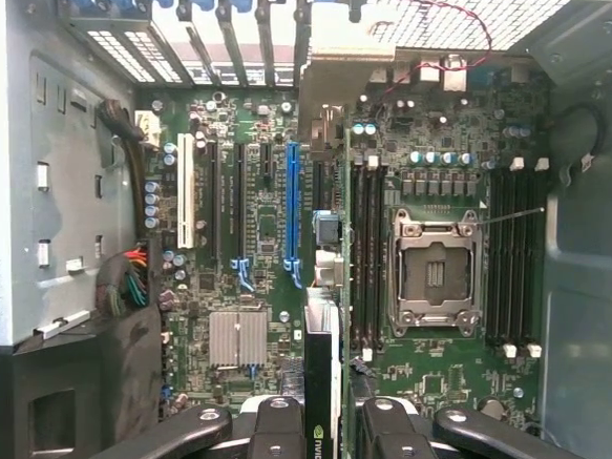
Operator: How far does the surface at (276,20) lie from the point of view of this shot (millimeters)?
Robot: The depth is 222 millimeters.
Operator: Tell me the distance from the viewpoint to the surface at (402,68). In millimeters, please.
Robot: Maybe 315 millimeters.
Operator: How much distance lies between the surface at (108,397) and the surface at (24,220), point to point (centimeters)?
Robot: Straight line: 10.3 centimeters.
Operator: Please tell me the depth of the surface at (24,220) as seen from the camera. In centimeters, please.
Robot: About 18.9 centimeters from the camera.
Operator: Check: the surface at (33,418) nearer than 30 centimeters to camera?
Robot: yes
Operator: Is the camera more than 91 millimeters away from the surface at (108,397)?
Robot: yes
